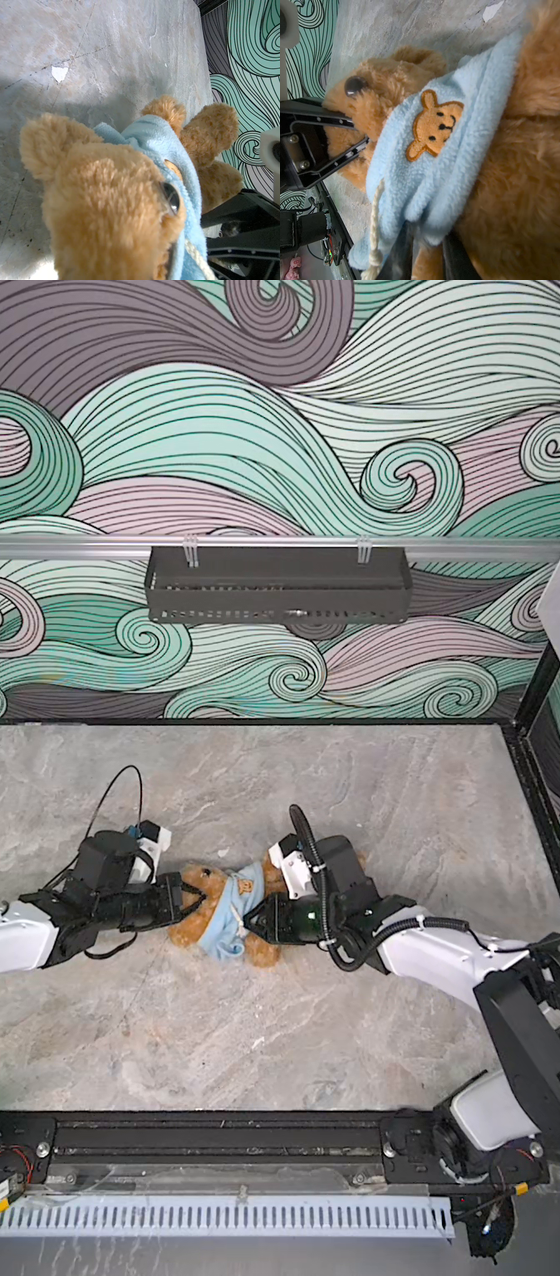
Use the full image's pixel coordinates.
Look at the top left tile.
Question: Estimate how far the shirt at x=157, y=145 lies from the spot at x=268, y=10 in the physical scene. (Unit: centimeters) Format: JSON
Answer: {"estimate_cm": 68.8}

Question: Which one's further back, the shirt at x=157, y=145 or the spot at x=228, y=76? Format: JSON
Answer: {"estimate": "spot at x=228, y=76"}

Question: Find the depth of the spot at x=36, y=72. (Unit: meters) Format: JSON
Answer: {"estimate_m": 0.135}

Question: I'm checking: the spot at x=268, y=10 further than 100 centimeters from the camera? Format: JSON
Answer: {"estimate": false}

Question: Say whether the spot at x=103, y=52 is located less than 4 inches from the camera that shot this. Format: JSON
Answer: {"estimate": false}

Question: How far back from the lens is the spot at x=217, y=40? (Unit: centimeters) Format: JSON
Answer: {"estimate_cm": 65.0}

